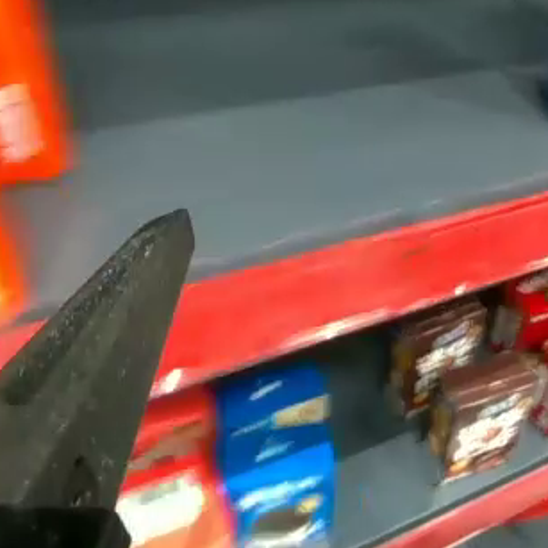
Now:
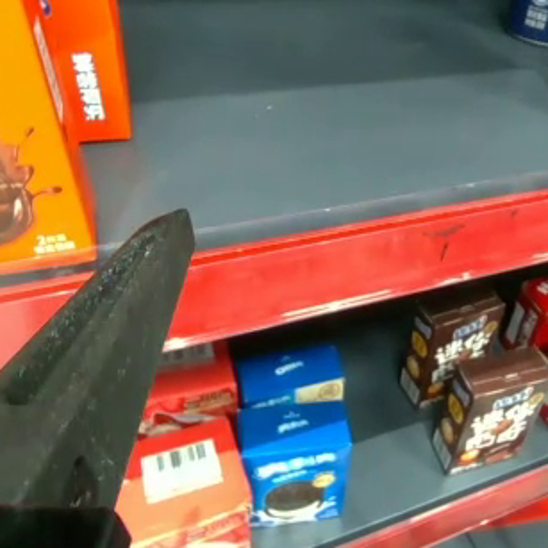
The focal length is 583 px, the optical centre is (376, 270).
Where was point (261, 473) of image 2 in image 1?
[243, 503]
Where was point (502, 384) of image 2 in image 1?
[487, 393]
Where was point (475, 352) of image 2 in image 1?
[459, 359]
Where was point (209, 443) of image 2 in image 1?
[183, 477]
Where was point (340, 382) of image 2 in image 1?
[322, 400]
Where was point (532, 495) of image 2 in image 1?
[525, 500]
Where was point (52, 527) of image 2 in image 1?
on the gripper
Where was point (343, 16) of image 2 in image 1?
[294, 24]
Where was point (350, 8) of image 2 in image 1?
[301, 14]
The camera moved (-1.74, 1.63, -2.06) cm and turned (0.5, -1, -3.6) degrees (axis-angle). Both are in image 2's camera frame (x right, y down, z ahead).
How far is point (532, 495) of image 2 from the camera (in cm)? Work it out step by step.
Match in image 1: (525, 500)
Lens distortion: small
Corrected for the turn = (525, 500) rotated by (-0.5, 1, 3.6) degrees = (521, 516)
Shift in y = 516 - 495 = 21 px
Pixels from centre = 516 - 270 = 246 px
Depth = (focal length * move down - pixels from centre * move ahead) / shift = (583 * 1.63 - 246 * (-2.06)) / 21 = (950.29 - (-506.76)) / 21 = 1457.05 / 21 = 69.4 cm
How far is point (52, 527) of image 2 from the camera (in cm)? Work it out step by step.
Match in image 1: it moves with the camera, so can't triangulate
Estimated depth ≈ 6.7 cm
